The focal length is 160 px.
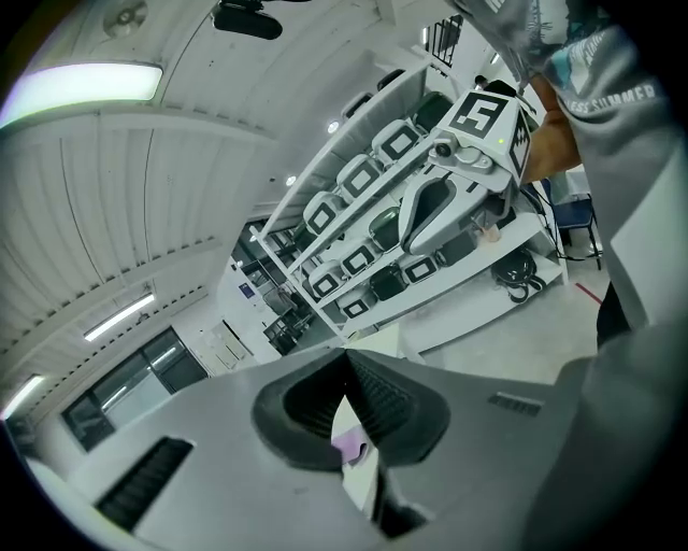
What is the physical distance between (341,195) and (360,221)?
1.711ft

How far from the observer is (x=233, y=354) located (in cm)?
287.9

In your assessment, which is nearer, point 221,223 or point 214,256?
point 221,223

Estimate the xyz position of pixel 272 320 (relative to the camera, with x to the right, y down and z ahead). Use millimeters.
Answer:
(-2059, 1315, 4280)

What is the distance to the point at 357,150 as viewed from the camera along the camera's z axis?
1175 mm

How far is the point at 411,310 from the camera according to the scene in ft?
5.99

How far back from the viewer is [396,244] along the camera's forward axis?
3.605 ft

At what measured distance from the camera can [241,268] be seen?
189.79 inches

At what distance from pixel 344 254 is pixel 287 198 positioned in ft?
2.03

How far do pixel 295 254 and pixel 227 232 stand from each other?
451.2 cm

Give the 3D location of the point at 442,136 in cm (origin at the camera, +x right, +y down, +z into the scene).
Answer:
(10.6, -15.0, 12.8)

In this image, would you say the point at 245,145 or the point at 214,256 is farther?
the point at 214,256

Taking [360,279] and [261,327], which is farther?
[261,327]

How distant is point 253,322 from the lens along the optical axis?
149.02 inches

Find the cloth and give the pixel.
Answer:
(347, 442)

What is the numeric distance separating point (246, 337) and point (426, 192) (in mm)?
4342

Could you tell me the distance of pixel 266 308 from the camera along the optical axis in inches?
172.78

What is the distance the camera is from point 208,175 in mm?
1347
